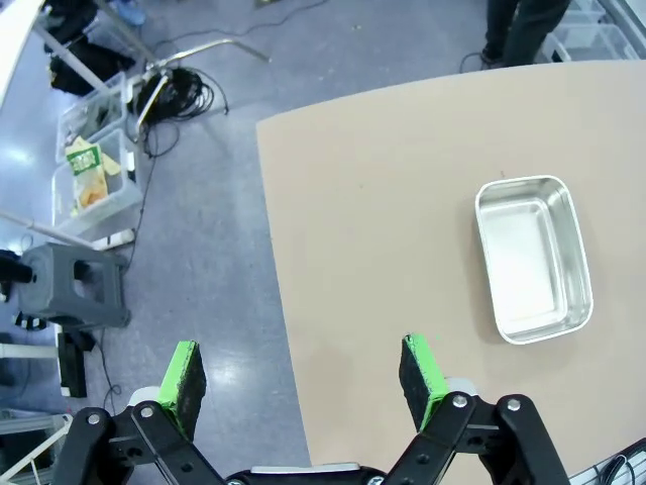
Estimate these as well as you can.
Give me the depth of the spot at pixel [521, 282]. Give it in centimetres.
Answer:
around 40.8 cm
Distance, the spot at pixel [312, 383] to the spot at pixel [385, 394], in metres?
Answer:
around 0.092 m
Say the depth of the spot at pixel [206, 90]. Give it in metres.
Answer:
around 1.652 m
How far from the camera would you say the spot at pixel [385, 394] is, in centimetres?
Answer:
around 41.8 cm
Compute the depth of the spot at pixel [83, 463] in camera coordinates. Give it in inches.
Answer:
around 2.7 in
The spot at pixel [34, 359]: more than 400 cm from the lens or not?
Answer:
no
